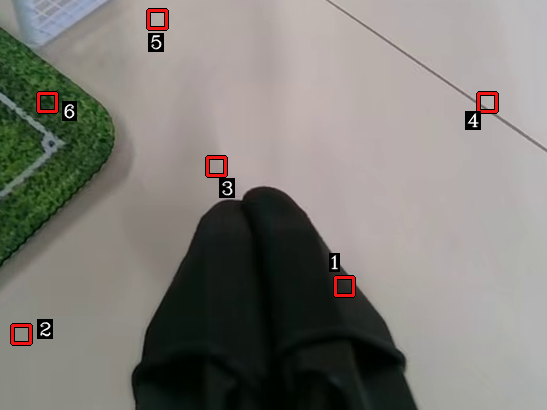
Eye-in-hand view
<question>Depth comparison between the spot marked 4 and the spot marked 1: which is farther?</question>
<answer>the spot marked 4</answer>
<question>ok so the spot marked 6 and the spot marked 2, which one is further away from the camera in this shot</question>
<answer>the spot marked 6</answer>
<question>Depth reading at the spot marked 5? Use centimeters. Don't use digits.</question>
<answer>fifteen centimetres</answer>
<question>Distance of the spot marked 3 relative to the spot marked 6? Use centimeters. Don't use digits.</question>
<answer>five centimetres</answer>
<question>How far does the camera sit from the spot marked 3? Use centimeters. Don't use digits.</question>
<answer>fourteen centimetres</answer>
